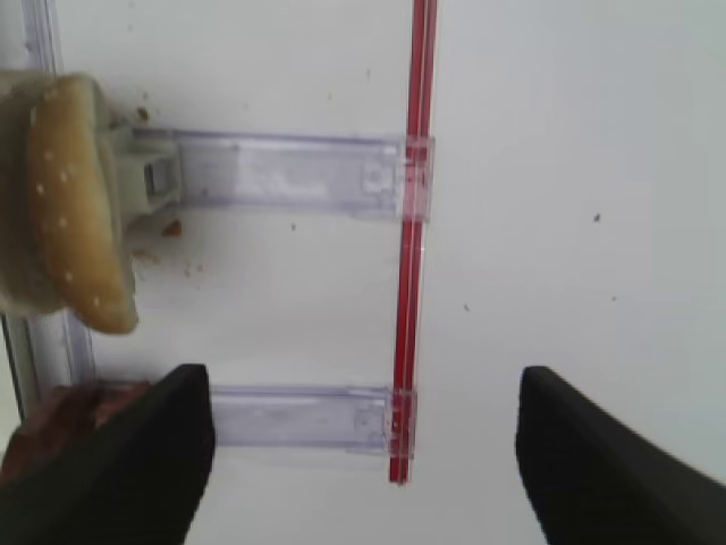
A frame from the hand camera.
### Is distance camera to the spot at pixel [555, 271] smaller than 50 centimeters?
yes

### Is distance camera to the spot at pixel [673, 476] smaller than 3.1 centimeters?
no

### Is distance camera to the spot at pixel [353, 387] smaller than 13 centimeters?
no

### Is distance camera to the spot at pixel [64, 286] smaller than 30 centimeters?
yes

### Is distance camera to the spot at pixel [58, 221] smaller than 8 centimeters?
no

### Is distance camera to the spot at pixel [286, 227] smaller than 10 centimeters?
no

